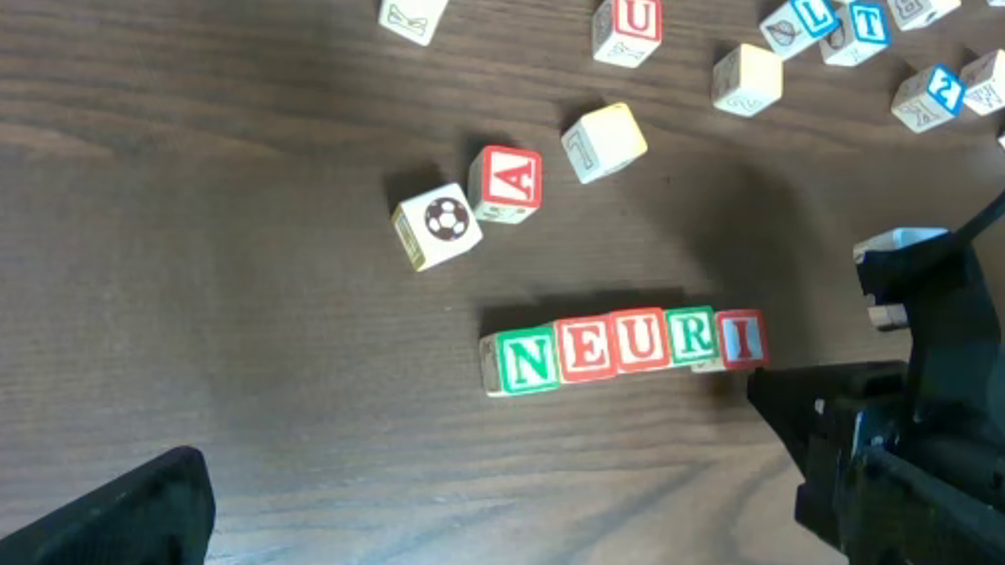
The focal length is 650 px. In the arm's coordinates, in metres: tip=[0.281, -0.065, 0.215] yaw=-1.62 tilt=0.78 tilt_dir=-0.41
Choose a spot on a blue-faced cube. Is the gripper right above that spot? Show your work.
Blue-faced cube: at (860, 38)
Where the gripper would land: (355, 446)
Offset right in the image ≈ 0.301 m
Offset up in the image ≈ 0.260 m
Image right, in the arm's axes = (cos(yaw), sin(yaw)) = (cos(-1.62), sin(-1.62)) = (-0.049, -0.999)
Image up, in the arm's axes = (-sin(yaw), cos(yaw)) = (0.999, -0.049)
Move = offset right × image right + offset up × image up = 0.301 × (-0.049, -0.999) + 0.260 × (0.999, -0.049) = (0.245, -0.313) m
Goal = tip + move = (0.281, -0.065) + (0.245, -0.313) = (0.526, -0.378) m
Distance to move = √(0.245² + (-0.313)²) = 0.397 m
Lined up (within 0.02 m)? 0.397 ≥ 0.02, so no
